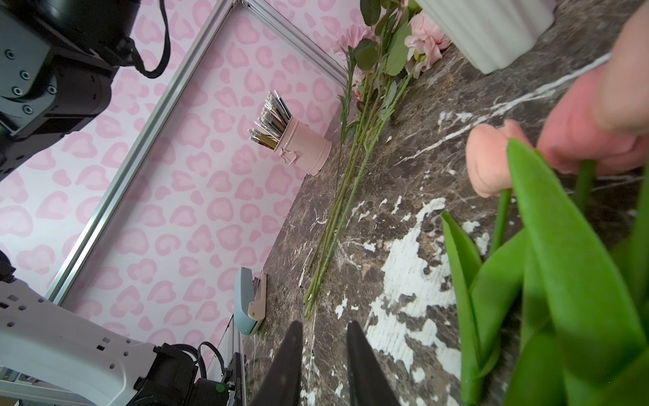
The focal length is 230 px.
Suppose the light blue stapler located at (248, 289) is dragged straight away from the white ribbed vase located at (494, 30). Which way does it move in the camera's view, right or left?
left

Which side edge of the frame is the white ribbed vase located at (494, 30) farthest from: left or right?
left

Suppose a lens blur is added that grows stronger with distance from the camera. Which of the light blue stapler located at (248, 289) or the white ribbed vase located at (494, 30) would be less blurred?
the white ribbed vase

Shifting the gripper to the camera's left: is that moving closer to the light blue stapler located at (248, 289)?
yes

